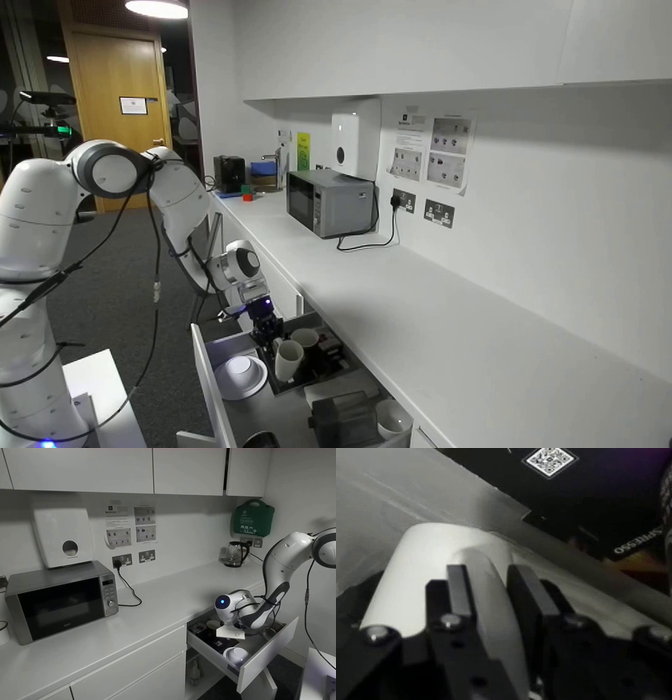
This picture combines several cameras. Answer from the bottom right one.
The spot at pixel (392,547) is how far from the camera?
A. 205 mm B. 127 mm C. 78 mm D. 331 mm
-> D
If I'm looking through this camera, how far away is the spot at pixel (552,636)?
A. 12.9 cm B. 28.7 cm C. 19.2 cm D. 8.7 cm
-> A
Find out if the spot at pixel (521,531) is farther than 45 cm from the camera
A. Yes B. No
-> B
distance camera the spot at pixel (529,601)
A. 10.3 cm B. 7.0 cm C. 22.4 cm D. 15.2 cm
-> D
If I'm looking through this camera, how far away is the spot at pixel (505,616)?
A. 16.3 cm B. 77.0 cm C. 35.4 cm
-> A
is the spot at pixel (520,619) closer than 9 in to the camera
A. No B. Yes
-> B
